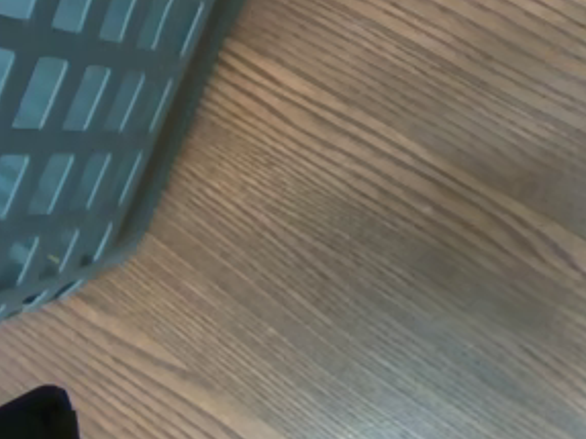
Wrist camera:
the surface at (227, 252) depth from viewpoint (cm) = 35.3
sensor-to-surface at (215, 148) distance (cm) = 35.3
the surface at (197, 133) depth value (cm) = 35.7
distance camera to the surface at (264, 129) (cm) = 33.9
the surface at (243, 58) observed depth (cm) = 34.2
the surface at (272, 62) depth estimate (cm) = 33.5
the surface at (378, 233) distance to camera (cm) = 31.5
